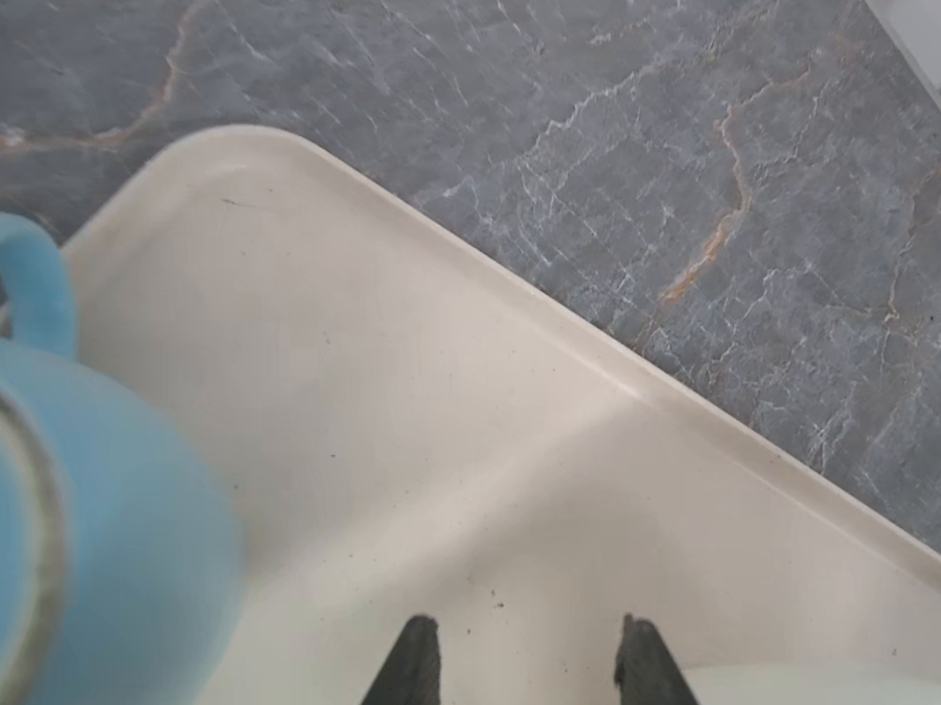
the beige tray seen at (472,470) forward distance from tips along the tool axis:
0.08 metres.
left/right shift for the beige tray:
Left 0.02 metres.
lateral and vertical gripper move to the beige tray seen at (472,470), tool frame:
Left 0.02 metres; down 0.04 metres.
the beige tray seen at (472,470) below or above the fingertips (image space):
Above.
